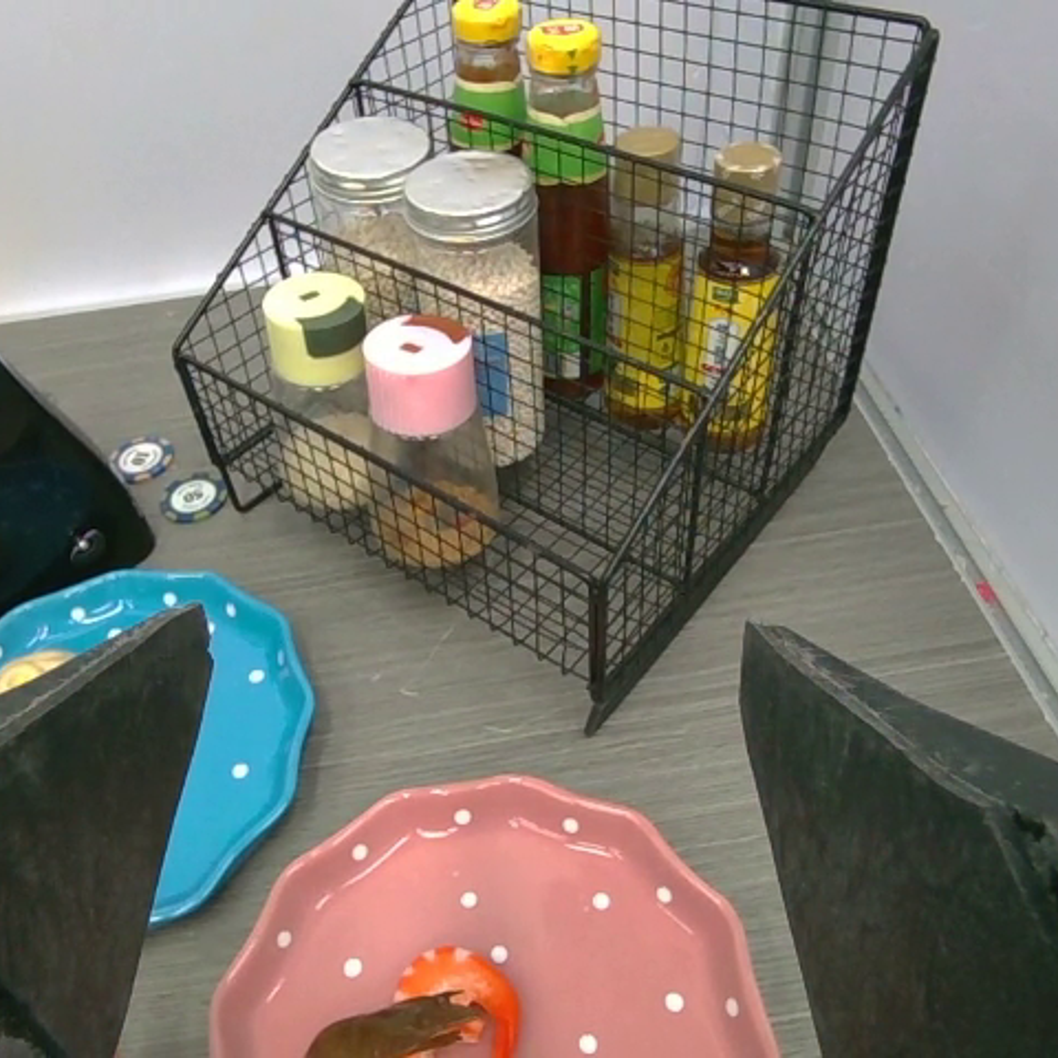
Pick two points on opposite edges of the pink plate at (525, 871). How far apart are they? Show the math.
Physical size ≈ 17.9 cm
Edges: (261, 916), (737, 916)
Apparent size = 737 − 261 = 476 px
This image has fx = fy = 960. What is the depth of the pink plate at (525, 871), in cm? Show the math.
Depth = focal length × physical size ÷ apparent size = 960 × 17.9 ÷ 476 = 36.1 cm
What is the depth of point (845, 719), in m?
0.105
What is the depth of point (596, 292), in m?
0.485
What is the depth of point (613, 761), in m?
0.422
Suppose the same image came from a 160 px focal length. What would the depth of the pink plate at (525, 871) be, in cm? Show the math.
Depth = focal length × physical size ÷ apparent size = 160 × 17.9 ÷ 476 = 6.0 cm
